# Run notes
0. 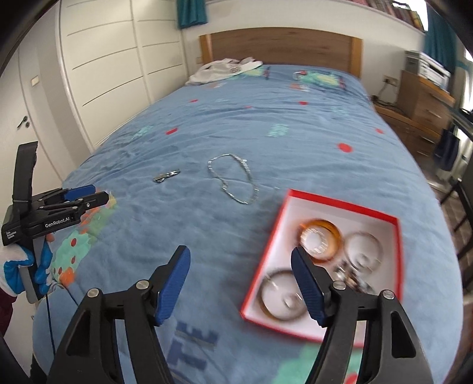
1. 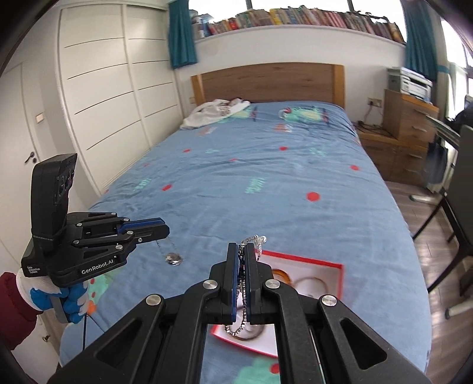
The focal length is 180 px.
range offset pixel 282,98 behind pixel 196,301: 145 centimeters
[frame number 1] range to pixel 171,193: 66 centimeters
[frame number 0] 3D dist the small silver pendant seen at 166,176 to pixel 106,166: 32 centimeters
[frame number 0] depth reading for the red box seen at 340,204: 26 centimeters
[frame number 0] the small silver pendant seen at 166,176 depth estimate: 40 centimeters
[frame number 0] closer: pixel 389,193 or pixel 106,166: pixel 389,193
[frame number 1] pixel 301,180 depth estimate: 62 centimeters
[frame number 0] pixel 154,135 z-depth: 57 centimeters
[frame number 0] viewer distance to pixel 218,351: 17 centimeters
